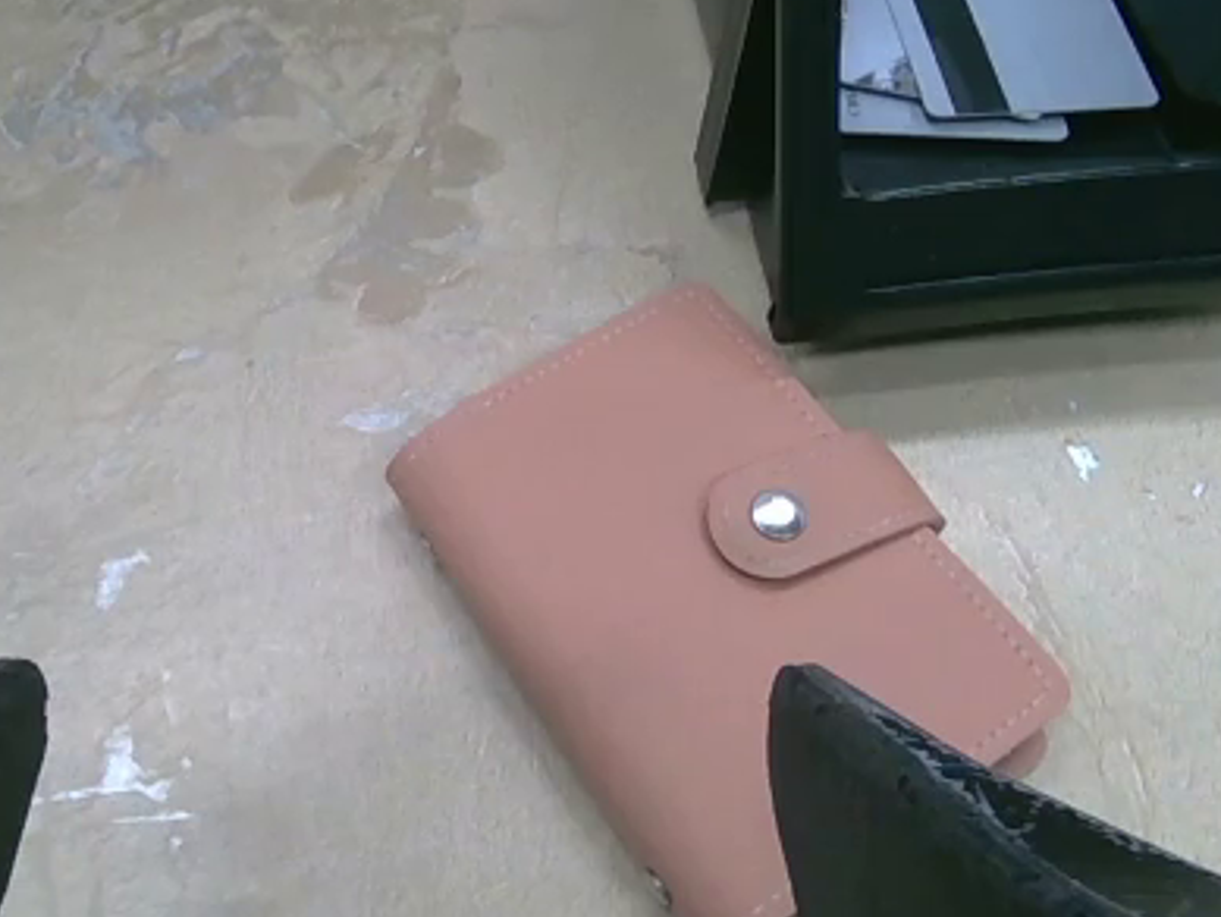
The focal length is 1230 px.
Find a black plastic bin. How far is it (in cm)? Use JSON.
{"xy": [1087, 224], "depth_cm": 22.3}
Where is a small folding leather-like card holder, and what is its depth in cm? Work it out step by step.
Pixel: (729, 667)
Edges: (542, 719), (907, 474)
Apparent size = sqrt((907 - 542)^2 + (719 - 474)^2) = 440 px
Real size: about 7.9 cm
Depth = focal length * real size / apparent size = 1230 * 7.9 / 440 = 22.1 cm
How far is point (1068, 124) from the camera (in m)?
0.277
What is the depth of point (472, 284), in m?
0.265
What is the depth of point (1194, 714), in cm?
22.0
